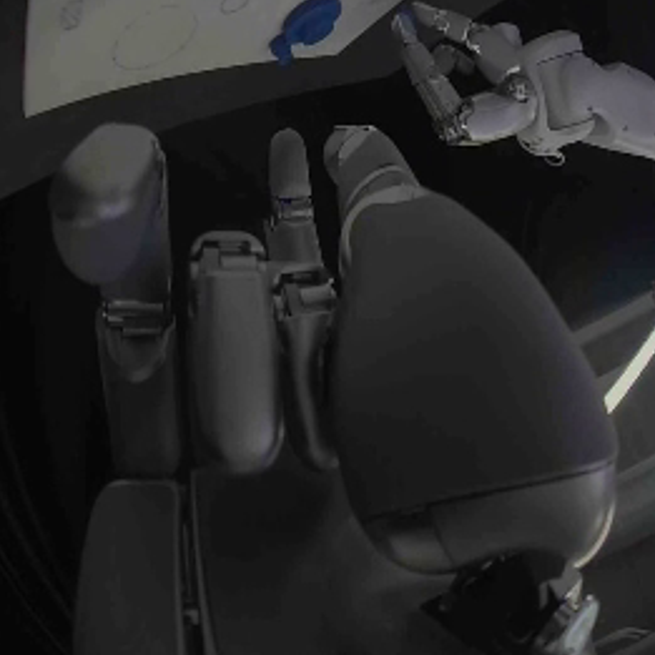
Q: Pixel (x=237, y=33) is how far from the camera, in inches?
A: 9.0 in
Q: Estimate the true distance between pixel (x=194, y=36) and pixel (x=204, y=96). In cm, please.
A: 12.4 cm
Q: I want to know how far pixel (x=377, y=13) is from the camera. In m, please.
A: 0.326 m
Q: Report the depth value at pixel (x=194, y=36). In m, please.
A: 0.201 m
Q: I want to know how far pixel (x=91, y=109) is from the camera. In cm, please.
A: 20.9 cm
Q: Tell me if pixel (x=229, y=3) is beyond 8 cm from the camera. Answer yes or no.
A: yes
